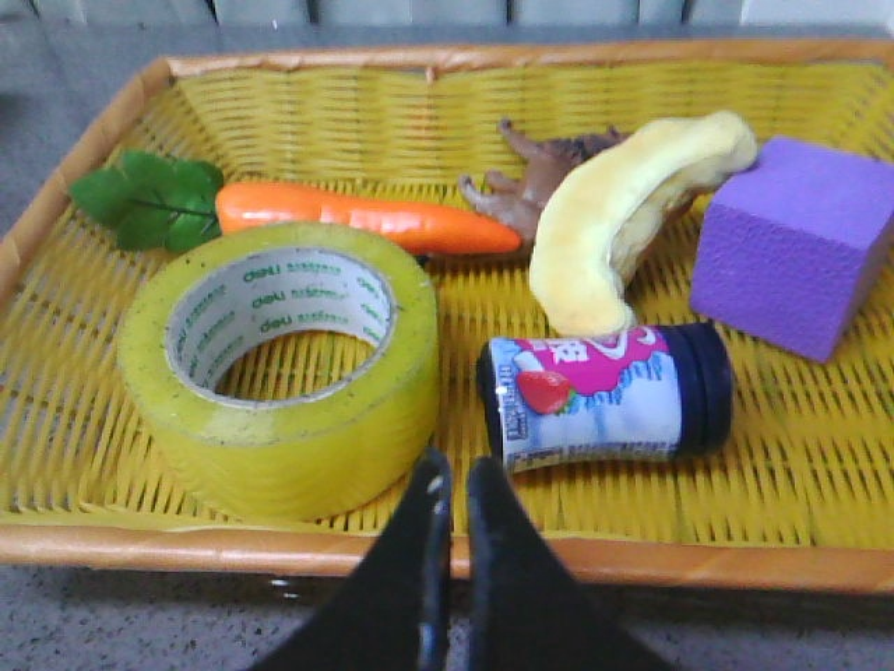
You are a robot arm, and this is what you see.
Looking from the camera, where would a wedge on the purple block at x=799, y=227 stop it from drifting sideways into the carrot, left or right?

left

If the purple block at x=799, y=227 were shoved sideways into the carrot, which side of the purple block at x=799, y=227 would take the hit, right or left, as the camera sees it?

left

